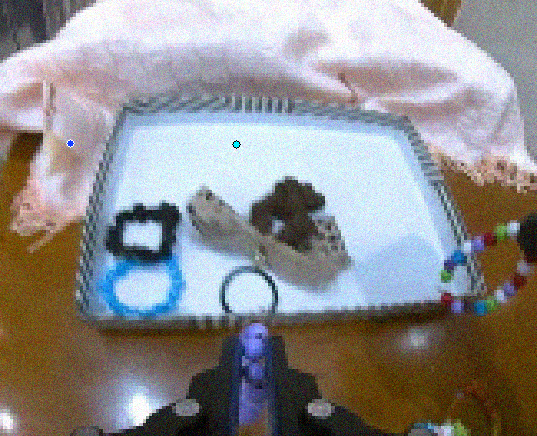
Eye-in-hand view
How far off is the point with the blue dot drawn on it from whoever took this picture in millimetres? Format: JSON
{"value_mm": 256}
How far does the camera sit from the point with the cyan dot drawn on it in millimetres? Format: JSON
{"value_mm": 331}
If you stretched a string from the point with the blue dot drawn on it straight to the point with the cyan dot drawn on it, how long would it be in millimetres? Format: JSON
{"value_mm": 166}
